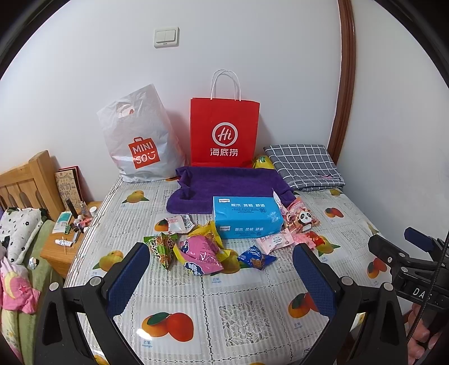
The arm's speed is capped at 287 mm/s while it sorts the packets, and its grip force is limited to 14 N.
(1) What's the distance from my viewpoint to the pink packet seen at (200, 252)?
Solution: 10.8 inches
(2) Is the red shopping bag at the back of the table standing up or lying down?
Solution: Standing upright
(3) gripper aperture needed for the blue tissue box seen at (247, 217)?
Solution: 3.9 inches
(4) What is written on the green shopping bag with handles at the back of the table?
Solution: The shopping bag with handles is red, not green, and its small white lettering is too small to read clearly.
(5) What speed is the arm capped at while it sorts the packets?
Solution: The arm's speed is capped at 287 mm/s.
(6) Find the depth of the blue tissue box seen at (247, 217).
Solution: 14.1 inches
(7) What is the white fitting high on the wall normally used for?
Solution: Switching lights or power on and off
